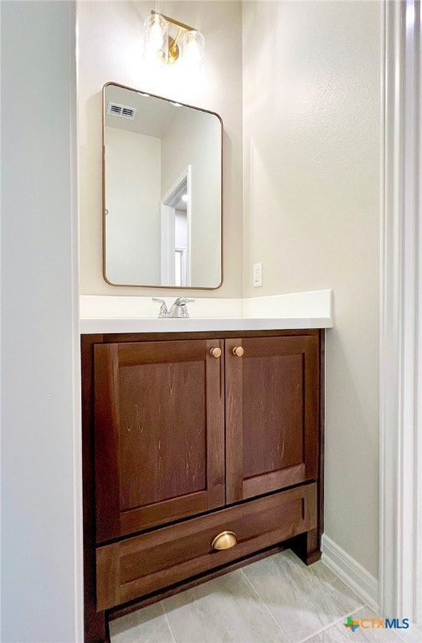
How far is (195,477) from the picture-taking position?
0.91 metres

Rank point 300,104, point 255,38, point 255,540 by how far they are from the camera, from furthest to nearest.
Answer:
1. point 255,38
2. point 300,104
3. point 255,540

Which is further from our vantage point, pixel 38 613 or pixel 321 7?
pixel 321 7

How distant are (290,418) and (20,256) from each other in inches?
36.8

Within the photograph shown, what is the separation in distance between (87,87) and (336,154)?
1.08 metres

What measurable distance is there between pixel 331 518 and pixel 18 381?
1162mm

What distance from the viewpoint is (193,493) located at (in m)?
0.91

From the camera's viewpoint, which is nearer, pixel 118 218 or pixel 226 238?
pixel 118 218

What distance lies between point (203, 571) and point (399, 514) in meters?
0.62

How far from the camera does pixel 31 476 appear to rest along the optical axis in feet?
1.51

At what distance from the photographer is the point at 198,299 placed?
157 centimetres

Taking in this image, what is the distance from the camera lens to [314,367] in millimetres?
1122

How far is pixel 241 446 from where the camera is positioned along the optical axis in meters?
0.98

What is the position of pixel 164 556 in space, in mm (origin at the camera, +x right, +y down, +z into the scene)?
(-133, 670, 884)

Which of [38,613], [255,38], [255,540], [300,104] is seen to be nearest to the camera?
[38,613]

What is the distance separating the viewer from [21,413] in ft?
1.49

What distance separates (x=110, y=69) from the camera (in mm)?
1377

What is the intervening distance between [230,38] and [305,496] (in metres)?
2.20

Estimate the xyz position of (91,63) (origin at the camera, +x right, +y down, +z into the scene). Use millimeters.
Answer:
(-517, -1119, 1344)

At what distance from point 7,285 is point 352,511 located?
3.90ft

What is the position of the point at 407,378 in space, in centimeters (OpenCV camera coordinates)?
(57, 17, 89)

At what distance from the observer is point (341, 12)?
1067 mm

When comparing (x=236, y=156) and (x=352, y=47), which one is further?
(x=236, y=156)
